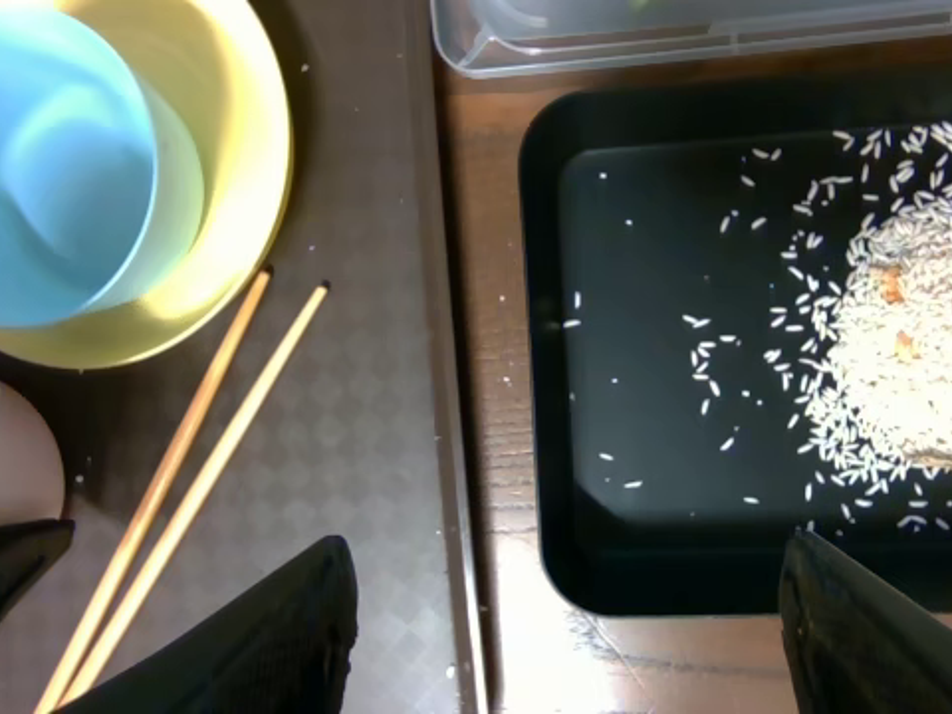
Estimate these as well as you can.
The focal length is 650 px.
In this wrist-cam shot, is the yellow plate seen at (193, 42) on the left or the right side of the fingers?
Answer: left
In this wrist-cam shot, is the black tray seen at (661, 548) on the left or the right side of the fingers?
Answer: right
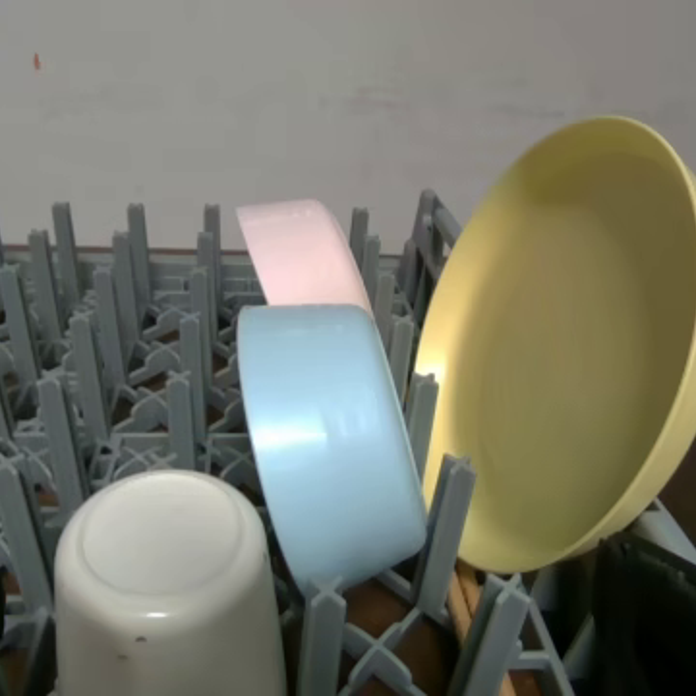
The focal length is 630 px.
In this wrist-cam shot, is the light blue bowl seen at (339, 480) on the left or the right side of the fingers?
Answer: right
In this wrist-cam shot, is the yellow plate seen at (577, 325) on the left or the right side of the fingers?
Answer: right
